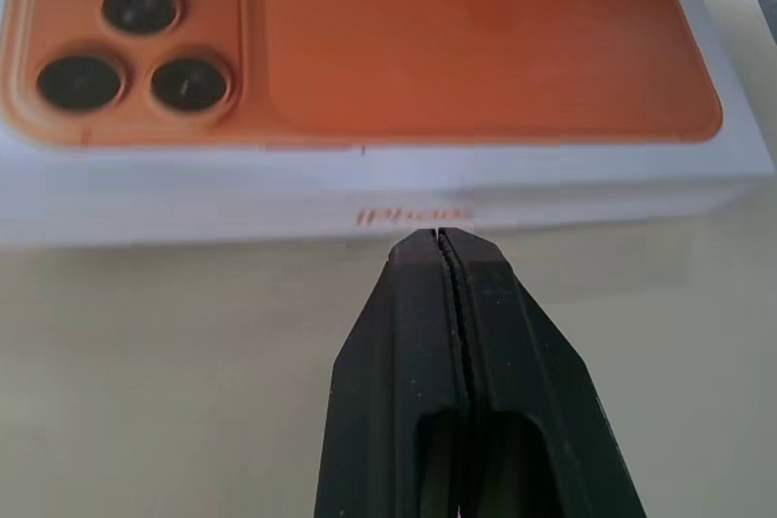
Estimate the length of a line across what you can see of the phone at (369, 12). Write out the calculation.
Physical size ≈ 15.4 cm
Opposite edges: (6, 8), (683, 16)
Apparent size = √((683 - 6)² + (16 - 8)²) = 677 px
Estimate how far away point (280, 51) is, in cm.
10.3
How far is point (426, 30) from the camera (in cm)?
11.3
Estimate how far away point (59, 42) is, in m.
0.093
